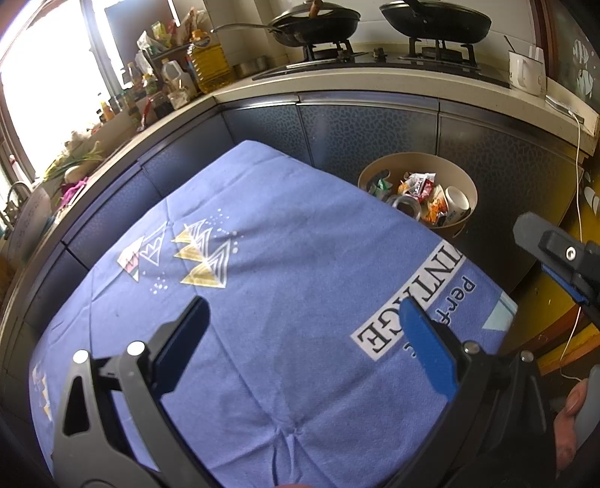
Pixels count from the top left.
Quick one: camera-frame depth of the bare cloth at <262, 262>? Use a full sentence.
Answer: The camera sees the bare cloth at <262, 262> at a depth of 10.7 in.
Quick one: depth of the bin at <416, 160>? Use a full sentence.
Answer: The camera sees the bin at <416, 160> at a depth of 15.9 in.
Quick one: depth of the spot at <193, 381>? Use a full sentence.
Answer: The camera sees the spot at <193, 381> at a depth of 7.7 in.
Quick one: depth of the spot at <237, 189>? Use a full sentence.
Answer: The camera sees the spot at <237, 189> at a depth of 14.7 in.
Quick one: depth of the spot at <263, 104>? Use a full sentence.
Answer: The camera sees the spot at <263, 104> at a depth of 24.9 in.
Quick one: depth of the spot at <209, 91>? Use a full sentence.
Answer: The camera sees the spot at <209, 91> at a depth of 33.6 in.
